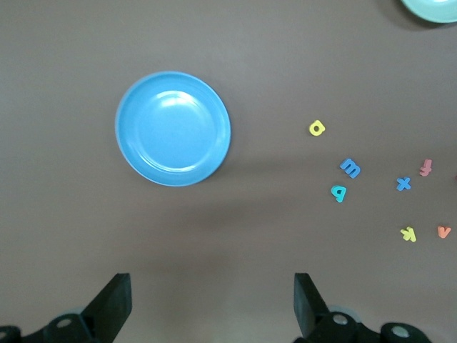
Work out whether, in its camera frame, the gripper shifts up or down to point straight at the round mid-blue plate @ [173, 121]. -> up
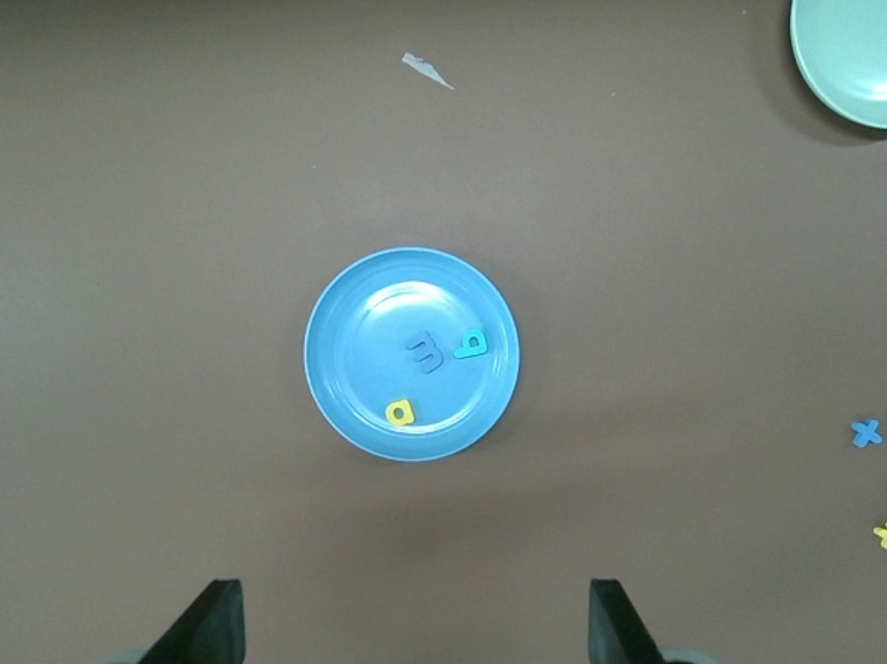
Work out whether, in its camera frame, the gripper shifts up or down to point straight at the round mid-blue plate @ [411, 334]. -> up
